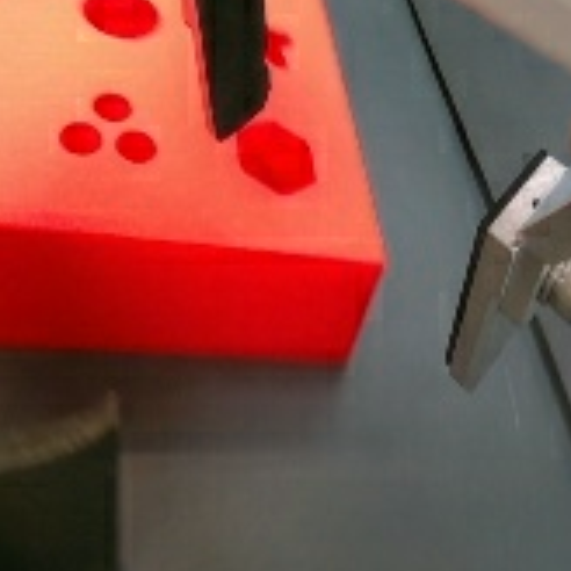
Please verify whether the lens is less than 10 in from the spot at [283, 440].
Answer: yep
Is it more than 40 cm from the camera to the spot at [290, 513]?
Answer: nope
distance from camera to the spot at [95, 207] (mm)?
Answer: 194 mm
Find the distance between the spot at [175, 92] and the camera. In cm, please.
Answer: 24.0 cm
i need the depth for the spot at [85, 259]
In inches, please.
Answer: 7.6 in
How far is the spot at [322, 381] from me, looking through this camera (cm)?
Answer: 24.2 cm
